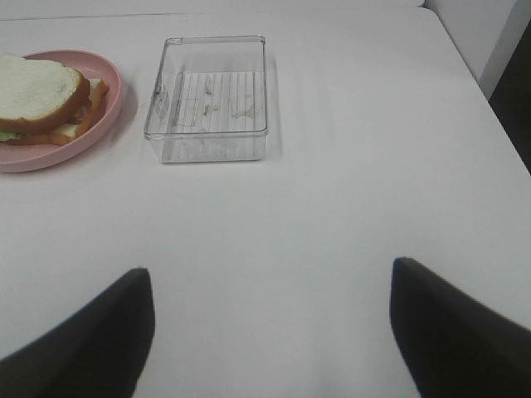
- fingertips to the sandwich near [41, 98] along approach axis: 15 inches
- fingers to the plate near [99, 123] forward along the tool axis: 15 inches
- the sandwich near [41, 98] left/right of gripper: left
